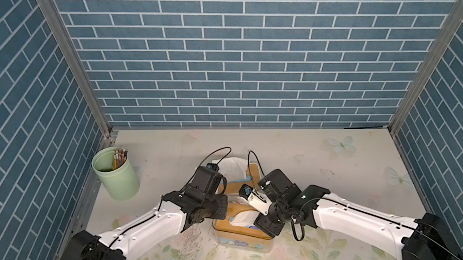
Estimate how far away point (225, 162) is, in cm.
95.1
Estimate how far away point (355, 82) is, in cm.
110.0
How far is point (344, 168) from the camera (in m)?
1.120
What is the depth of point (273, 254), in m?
0.908
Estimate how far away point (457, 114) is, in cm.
92.1
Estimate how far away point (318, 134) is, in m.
1.236
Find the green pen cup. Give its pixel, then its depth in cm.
(121, 182), 92.6 cm
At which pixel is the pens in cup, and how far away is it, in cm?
(119, 156), 90.6 cm
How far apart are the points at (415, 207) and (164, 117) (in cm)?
98.5
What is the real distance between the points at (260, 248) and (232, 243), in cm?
8.6
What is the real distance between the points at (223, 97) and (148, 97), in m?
0.286
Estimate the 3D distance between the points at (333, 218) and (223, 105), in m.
0.730
